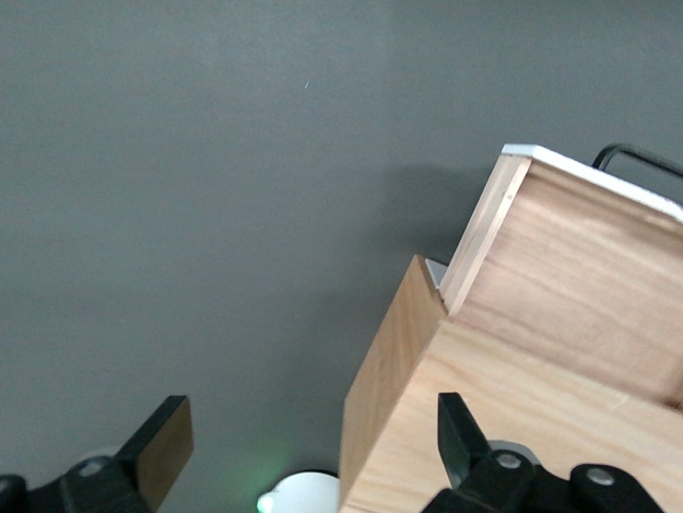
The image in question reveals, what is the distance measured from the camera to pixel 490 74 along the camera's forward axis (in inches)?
19.55

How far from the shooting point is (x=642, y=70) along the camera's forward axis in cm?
48.4

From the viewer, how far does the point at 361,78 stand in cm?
50.6

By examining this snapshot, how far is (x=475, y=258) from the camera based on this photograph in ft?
1.26

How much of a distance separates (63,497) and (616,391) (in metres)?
0.44

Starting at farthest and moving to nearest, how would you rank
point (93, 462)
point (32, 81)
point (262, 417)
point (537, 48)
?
point (262, 417) → point (32, 81) → point (537, 48) → point (93, 462)

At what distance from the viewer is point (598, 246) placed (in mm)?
430

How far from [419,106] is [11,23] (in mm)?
498

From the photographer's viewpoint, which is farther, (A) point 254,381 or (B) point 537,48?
(A) point 254,381

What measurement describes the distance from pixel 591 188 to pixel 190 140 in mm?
456

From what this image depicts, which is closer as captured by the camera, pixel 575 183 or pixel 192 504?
pixel 575 183

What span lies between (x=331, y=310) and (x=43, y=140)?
444 mm

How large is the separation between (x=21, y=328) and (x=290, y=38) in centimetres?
59.2

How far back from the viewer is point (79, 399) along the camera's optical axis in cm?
69.1

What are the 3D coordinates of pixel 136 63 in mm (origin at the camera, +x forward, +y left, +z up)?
(516, 251, 234)

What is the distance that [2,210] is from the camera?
59.0 centimetres

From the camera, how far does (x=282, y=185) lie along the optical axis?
1.817 feet

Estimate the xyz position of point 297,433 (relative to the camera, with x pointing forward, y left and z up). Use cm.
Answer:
(68.6, 7.1, -28.9)

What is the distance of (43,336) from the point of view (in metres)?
0.66

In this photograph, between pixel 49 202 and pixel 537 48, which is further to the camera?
pixel 49 202

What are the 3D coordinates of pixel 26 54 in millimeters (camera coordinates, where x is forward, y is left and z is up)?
(520, 386, 248)

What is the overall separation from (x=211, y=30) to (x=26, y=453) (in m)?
0.77

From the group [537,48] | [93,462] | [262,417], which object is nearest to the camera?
[93,462]
